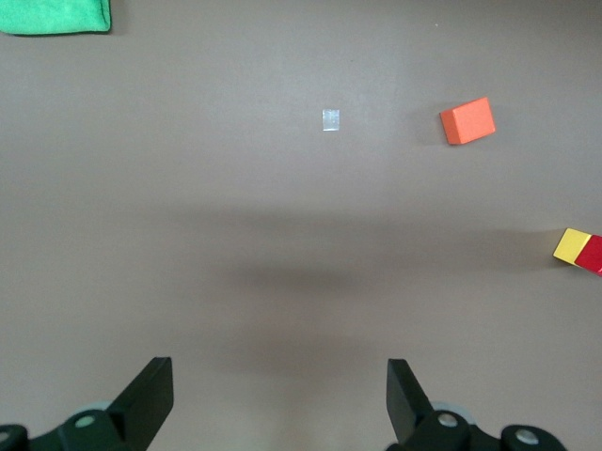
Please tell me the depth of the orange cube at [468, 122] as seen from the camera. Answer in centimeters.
49.5 cm
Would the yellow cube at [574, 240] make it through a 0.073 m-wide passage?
Yes
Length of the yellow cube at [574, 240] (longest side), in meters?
0.049 m
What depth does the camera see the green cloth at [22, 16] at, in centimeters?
49.2 cm
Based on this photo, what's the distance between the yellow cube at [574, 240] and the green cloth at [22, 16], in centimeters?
85.4 cm
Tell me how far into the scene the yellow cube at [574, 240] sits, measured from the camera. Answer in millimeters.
553 mm
